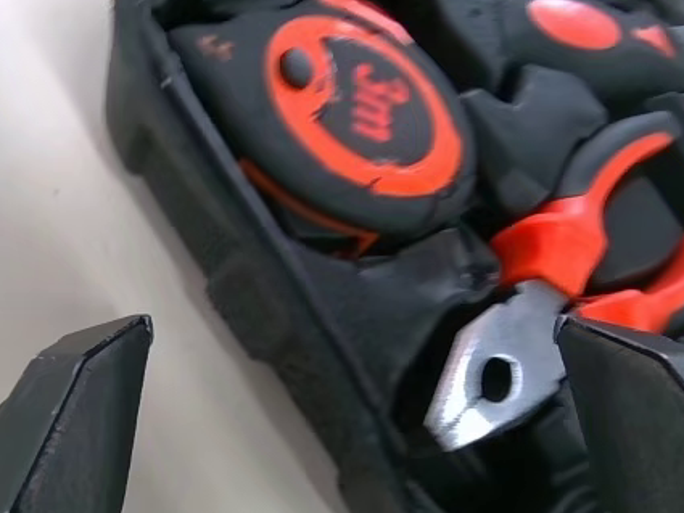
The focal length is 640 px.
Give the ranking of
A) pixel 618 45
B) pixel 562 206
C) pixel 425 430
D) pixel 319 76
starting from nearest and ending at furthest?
pixel 425 430 → pixel 319 76 → pixel 562 206 → pixel 618 45

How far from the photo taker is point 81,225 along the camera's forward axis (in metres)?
0.125

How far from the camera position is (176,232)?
13.3 centimetres

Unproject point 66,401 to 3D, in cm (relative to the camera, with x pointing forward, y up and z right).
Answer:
(6.7, -1.6, -3.0)

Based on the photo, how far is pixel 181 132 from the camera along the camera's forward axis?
11.4 centimetres

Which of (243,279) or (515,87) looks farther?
(515,87)

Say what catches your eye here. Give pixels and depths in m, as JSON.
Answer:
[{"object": "tape measure", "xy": [354, 97], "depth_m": 0.133}]

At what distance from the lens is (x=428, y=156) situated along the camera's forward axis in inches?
5.35

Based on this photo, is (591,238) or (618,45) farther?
(618,45)

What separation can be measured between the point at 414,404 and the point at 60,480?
0.069m

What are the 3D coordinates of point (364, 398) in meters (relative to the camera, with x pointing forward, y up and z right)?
(0.106, -0.024, 0.004)

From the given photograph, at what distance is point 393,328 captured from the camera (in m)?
0.118

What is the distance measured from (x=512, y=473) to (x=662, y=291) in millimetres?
68

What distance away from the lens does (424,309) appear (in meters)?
0.123

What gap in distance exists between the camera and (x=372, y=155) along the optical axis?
0.420 ft

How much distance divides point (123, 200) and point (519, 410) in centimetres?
8.9

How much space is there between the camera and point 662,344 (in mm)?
82

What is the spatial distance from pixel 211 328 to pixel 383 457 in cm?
4.5
